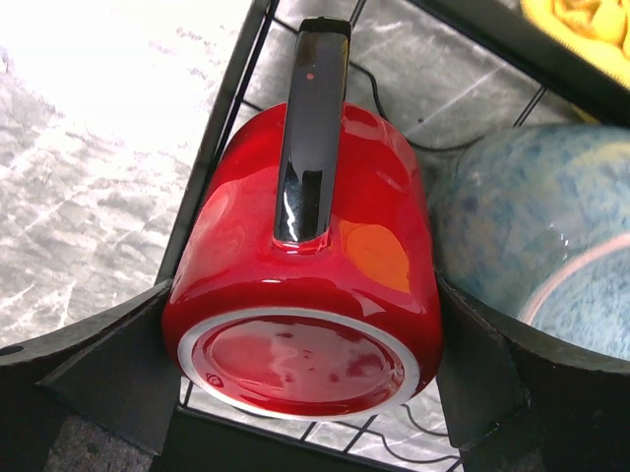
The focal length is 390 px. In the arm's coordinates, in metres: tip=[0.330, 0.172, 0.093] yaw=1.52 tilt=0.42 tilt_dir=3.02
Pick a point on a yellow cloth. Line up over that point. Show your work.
Yellow cloth: pixel (592, 29)
Where the gripper would land: (308, 281)
Offset right in the picture: about 0.111 m
Offset up in the picture: about 0.087 m
Picture right, in the arm's axes = (cos(yaw), sin(yaw)) = (cos(1.52), sin(1.52)) = (0.051, 0.999)
Picture up, in the arm's axes = (-sin(yaw), cos(yaw)) = (-0.999, 0.051)
Move = offset right * picture right + offset up * picture up = 0.111 * (0.051, 0.999) + 0.087 * (-0.999, 0.051) = (-0.081, 0.115) m
Target = tip + move = (0.330, 0.172) + (-0.081, 0.115) = (0.249, 0.287) m
Distance to move = sqrt((-0.081)^2 + 0.115^2) = 0.141 m
Lined up already (within 0.02 m)? 0.141 >= 0.02, so no
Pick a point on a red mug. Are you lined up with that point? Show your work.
Red mug: pixel (302, 310)
Where the gripper would land: (308, 281)
Offset right in the picture: about 0.001 m
Offset up in the picture: about 0.026 m (measured in the arm's xy plane; from this camera angle, the point appears below the landing spot)
Picture right, in the arm's axes = (cos(yaw), sin(yaw)) = (cos(1.52), sin(1.52)) = (0.051, 0.999)
Picture up, in the arm's axes = (-sin(yaw), cos(yaw)) = (-0.999, 0.051)
Move = offset right * picture right + offset up * picture up = 0.001 * (0.051, 0.999) + 0.026 * (-0.999, 0.051) = (-0.026, 0.002) m
Target = tip + move = (0.330, 0.172) + (-0.026, 0.002) = (0.304, 0.174) m
Distance to move = sqrt((-0.026)^2 + 0.002^2) = 0.026 m
Lined up (within 0.02 m)? 0.026 >= 0.02, so no
